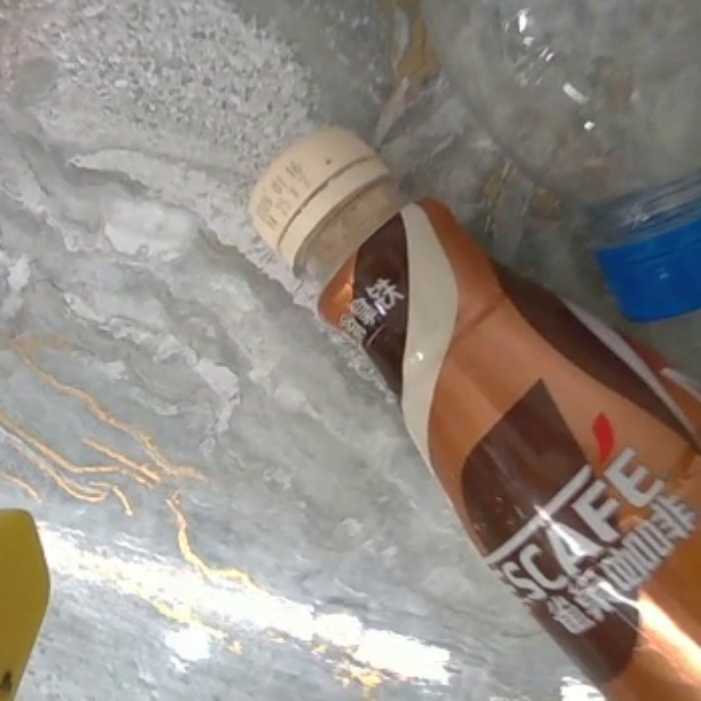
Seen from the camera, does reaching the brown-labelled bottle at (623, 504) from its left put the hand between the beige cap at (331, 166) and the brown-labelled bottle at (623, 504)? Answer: Yes.
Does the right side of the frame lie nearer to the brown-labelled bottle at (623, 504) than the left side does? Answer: Yes.
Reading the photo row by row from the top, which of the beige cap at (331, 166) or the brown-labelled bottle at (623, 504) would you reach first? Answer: The beige cap.
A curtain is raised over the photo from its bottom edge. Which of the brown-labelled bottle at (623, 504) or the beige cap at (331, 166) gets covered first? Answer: The brown-labelled bottle.
